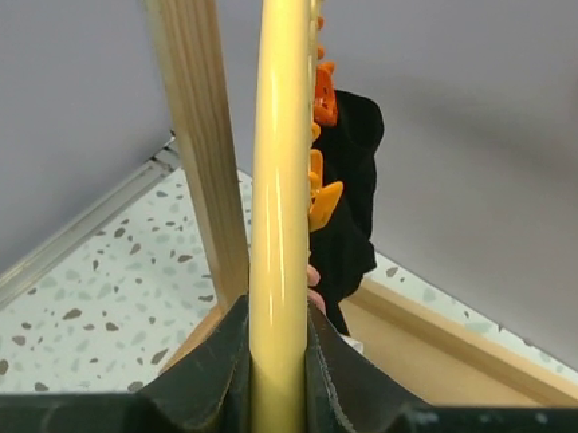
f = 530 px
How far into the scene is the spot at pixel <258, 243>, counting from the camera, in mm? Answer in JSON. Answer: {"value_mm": 107}
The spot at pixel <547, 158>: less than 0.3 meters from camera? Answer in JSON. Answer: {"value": false}
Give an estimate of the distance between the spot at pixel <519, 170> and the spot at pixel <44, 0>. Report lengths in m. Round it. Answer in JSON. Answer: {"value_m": 0.57}
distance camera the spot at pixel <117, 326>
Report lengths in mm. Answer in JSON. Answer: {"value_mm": 667}
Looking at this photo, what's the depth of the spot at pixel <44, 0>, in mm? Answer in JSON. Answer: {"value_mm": 634}
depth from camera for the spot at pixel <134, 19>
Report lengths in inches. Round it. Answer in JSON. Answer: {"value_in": 30}
